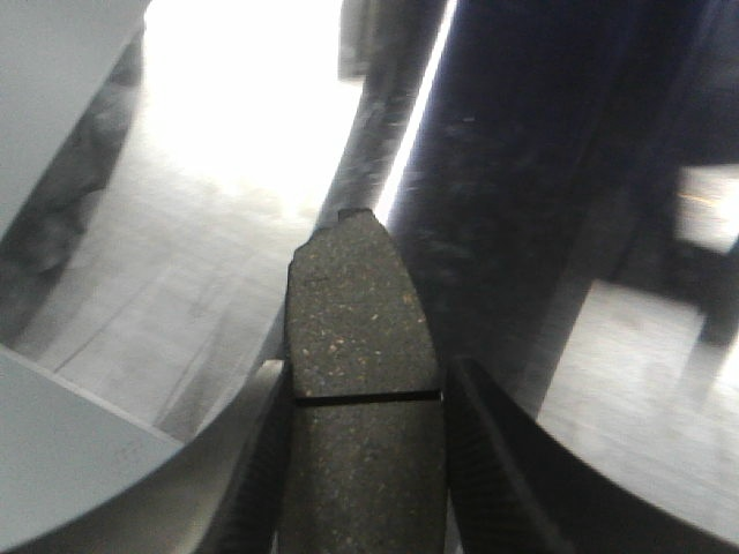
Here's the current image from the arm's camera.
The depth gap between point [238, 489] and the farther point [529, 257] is 21.3 centimeters.
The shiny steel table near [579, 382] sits 26.1 centimeters from the camera.
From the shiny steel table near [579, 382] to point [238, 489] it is 22.1 centimeters.
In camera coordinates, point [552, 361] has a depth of 26.5 centimeters.
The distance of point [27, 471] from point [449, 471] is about 112.0 centimeters.
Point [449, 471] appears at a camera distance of 11.4 centimeters.
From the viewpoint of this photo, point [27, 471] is 99.9 centimeters away.
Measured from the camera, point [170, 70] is 32.8 centimeters away.
